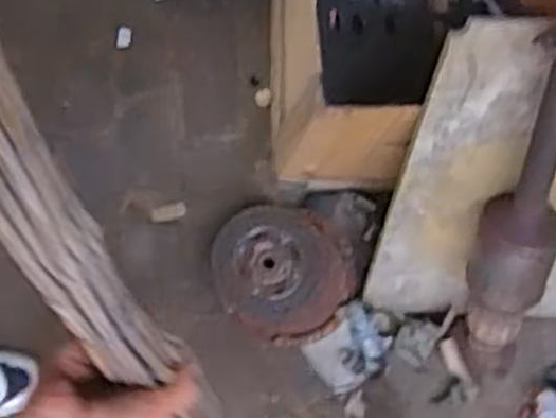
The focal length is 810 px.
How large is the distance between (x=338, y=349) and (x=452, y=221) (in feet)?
0.944

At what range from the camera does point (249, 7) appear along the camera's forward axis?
154.9 centimetres

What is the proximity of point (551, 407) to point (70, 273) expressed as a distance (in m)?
1.196

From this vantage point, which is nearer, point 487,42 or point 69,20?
point 487,42

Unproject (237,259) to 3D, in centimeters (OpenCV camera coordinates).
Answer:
(-7.6, 8.5, 141.6)

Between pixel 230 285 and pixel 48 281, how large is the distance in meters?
1.009

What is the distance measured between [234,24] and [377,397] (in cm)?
71.3

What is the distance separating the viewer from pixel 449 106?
114.4 centimetres

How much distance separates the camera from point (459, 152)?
3.994ft

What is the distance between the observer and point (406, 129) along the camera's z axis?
124.4 cm

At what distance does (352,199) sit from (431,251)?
0.166 meters

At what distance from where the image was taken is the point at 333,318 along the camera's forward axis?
1.417m

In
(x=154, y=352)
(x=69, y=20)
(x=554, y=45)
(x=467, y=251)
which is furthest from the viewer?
(x=69, y=20)

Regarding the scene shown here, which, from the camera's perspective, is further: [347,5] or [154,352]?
[347,5]

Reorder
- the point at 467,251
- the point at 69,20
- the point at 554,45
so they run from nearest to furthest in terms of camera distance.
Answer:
the point at 554,45, the point at 467,251, the point at 69,20

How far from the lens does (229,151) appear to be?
150.2 centimetres

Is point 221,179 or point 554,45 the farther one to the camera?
point 221,179

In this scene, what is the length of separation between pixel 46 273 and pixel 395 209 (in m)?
0.946

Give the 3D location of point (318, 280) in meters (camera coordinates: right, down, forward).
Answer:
(0.059, 0.117, 1.405)

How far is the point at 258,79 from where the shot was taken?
1503 mm

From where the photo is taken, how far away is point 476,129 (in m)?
1.187

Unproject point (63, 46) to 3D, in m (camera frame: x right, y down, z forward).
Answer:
(-0.415, -0.313, 1.502)

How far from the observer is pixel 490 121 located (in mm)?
1177
